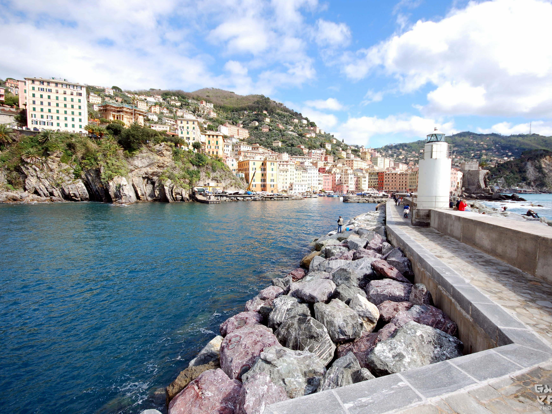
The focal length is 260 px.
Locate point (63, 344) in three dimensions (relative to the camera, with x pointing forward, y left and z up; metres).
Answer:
(6.75, 5.31, -3.47)

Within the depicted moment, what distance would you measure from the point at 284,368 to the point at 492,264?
16.9ft

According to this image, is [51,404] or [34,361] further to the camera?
[34,361]

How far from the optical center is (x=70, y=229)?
72.1ft

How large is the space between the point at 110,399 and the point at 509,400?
244 inches

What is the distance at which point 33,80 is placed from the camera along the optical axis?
56.3m

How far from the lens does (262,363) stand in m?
3.89

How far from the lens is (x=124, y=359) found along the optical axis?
6.13m

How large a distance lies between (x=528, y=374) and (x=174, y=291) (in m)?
9.76

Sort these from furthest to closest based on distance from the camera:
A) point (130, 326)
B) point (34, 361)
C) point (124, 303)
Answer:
point (124, 303) → point (130, 326) → point (34, 361)

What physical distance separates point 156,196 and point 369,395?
60.5 meters

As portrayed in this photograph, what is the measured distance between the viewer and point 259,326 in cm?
541

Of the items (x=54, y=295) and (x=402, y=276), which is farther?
(x=54, y=295)

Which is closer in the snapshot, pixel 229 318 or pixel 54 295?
pixel 229 318

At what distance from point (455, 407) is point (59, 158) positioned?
63866 mm

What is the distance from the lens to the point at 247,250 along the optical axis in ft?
51.7

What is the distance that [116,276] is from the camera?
11415 mm

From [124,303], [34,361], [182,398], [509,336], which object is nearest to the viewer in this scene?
[509,336]

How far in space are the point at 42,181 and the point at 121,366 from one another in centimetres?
5782

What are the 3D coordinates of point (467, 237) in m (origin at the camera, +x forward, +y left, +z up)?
(7.61, -5.85, -0.95)

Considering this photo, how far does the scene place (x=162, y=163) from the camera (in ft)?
183

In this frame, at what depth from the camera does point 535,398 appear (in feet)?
6.70

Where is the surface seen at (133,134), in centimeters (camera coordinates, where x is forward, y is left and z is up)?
(5425, 2885, 1466)
